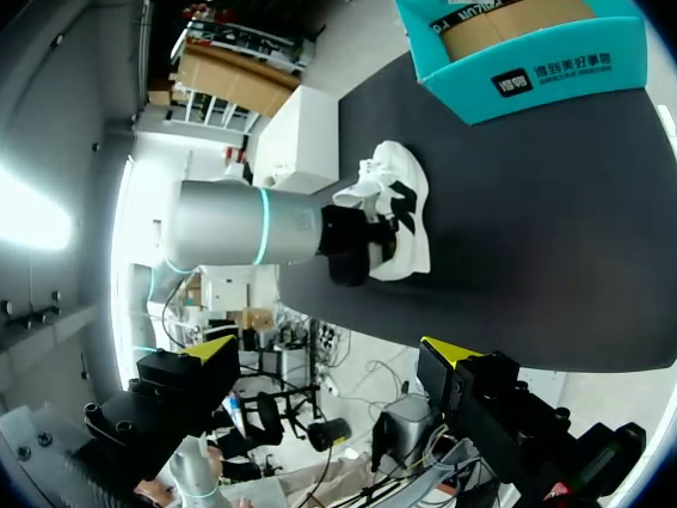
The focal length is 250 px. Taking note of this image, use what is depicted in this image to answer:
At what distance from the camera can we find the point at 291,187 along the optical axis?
745mm

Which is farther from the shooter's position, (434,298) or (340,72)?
(340,72)

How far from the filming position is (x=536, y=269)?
0.29 meters

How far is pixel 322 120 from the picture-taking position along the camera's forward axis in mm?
682

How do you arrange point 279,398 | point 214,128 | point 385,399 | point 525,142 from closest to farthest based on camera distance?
point 525,142, point 385,399, point 279,398, point 214,128

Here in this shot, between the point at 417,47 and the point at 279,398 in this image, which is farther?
the point at 279,398

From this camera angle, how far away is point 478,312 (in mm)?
366

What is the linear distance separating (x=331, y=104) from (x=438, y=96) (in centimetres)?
49.7

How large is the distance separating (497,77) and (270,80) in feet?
11.70

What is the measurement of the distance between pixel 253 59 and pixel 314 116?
10.559 ft

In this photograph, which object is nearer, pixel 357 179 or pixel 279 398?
pixel 357 179

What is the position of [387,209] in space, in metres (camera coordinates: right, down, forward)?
(0.084, -0.075, 0.423)

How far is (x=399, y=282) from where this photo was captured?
1.674 feet

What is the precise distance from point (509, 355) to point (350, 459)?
5.411 feet

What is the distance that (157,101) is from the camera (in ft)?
10.68

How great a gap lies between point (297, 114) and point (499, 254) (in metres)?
0.61

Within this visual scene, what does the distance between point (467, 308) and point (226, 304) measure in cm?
391.3

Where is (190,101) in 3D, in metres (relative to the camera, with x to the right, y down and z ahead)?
(-2.600, -2.717, 3.313)

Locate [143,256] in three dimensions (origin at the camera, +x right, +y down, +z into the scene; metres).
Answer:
(-3.648, 0.051, 3.733)

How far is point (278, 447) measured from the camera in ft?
9.33

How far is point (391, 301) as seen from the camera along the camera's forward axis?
0.53m

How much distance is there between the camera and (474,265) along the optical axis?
378 mm

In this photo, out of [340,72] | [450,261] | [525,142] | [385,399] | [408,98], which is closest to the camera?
[525,142]
